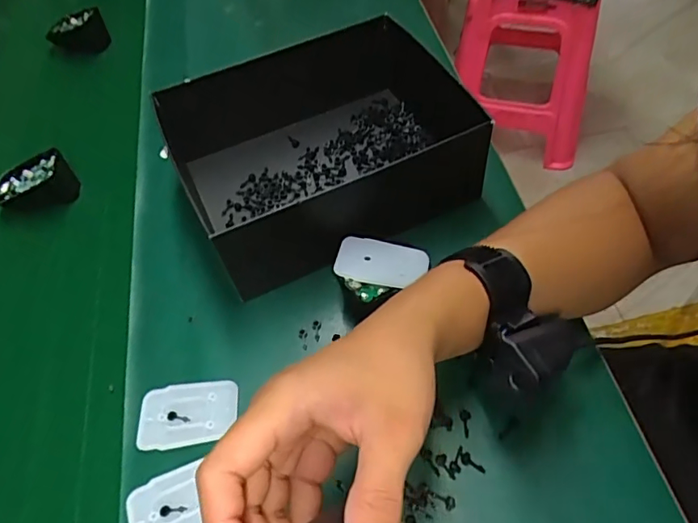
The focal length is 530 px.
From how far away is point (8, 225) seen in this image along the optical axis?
0.51 metres

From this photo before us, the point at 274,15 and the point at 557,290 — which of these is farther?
the point at 274,15

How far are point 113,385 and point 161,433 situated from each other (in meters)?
0.06

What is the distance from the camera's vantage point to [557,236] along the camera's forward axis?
1.213 feet

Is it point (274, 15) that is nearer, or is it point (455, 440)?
point (455, 440)

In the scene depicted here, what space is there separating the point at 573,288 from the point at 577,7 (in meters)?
1.00

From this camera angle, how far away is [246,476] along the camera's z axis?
0.21 meters

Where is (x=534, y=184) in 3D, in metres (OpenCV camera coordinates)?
(0.565, -0.235, 1.568)

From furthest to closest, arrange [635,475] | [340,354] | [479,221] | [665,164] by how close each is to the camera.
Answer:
[479,221]
[665,164]
[635,475]
[340,354]

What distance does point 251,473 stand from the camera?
8.38 inches

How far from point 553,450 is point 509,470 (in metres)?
0.03

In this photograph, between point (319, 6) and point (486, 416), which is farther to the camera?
point (319, 6)

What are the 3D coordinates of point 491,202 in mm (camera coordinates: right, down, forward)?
(131, -55, 475)

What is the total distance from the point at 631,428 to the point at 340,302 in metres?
0.22

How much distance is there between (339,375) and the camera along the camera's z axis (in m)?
0.24

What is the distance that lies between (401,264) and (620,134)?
1.43 metres

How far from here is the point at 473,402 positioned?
1.180ft

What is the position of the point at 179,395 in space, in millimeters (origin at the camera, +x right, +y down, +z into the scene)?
(-121, 96, 385)

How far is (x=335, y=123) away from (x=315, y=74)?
5.2cm

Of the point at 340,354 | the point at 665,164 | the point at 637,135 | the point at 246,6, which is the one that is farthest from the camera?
the point at 637,135

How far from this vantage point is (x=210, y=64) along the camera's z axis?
0.90 metres

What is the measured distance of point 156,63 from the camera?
2.050ft

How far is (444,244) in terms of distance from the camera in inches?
18.86
